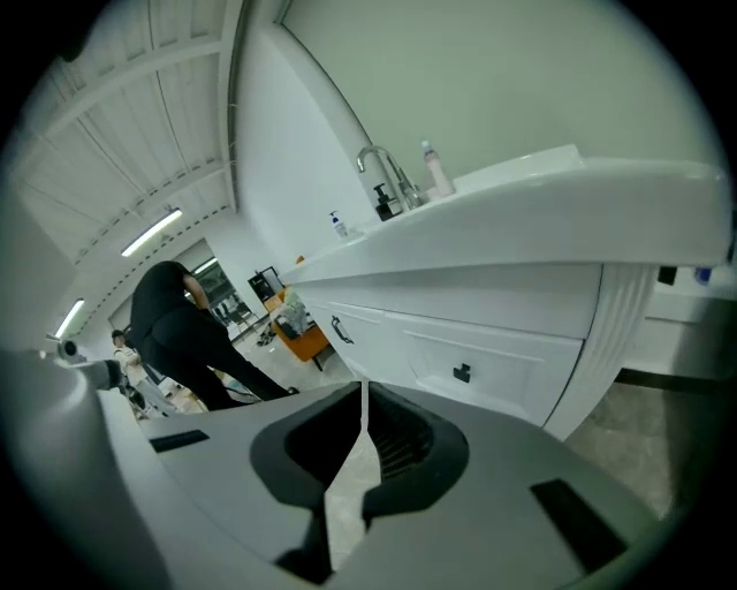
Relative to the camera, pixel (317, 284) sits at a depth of 20.3 inches.
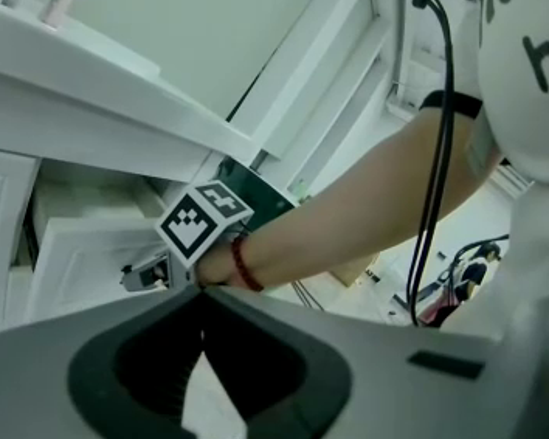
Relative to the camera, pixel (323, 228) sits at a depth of 8.7 inches.
